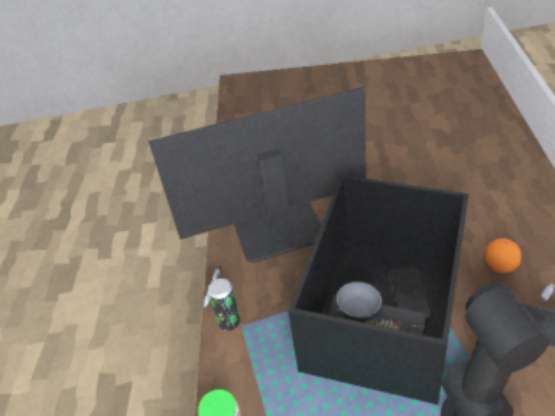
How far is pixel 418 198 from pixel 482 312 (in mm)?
458

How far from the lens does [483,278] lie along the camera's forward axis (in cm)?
139.8

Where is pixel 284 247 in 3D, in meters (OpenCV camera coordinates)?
(0.018, 0.103, 1.528)

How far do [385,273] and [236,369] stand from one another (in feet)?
1.38

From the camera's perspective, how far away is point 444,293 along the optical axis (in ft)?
4.51

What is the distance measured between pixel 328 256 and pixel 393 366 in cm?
30.6

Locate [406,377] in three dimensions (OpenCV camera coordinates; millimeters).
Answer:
(256, 334, 1158)

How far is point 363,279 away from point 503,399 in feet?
1.55

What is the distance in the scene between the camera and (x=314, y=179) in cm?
149.4

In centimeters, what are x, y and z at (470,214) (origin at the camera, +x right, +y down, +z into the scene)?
(52.2, 1.9, 154.8)

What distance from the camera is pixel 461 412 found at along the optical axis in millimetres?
1052

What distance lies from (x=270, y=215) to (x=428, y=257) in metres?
0.41

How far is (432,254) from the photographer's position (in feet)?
4.79

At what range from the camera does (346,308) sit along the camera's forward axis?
1.26 m

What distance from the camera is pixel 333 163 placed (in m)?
1.48

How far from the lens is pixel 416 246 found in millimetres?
1460

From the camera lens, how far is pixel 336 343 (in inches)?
45.40
